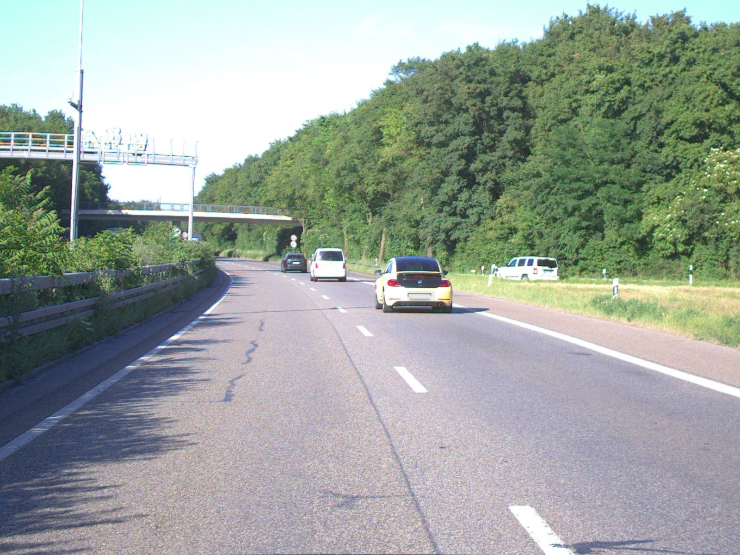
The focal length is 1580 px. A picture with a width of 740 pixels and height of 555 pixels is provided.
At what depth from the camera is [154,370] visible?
20124 millimetres

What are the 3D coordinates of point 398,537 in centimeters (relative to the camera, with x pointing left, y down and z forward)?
(-16, 142, 872)

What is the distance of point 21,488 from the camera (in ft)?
33.7

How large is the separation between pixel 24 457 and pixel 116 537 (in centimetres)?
352

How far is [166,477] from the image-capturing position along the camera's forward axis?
1087cm

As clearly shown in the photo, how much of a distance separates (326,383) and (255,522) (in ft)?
32.2

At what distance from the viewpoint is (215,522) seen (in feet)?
30.0

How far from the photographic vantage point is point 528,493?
10374mm

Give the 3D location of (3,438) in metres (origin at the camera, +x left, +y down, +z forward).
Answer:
(3.00, 1.31, 12.91)

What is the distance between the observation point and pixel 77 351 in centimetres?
2183

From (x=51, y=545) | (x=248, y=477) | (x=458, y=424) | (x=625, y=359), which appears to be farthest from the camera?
(x=625, y=359)

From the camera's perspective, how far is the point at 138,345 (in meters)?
25.6

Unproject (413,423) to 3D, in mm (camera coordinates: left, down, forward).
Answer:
(-396, 1325, 14459)

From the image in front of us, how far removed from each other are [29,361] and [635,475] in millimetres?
9012

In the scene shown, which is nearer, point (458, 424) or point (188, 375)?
point (458, 424)

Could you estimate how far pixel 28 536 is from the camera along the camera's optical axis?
8544mm

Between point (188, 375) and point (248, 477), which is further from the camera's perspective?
point (188, 375)

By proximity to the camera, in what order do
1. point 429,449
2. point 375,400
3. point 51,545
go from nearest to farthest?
point 51,545 < point 429,449 < point 375,400

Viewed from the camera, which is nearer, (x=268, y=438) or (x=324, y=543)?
(x=324, y=543)

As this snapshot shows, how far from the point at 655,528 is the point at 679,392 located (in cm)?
938

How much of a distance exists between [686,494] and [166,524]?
3.47 m

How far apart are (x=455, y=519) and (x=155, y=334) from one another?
65.3 ft

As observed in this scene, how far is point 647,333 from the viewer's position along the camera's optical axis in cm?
3086
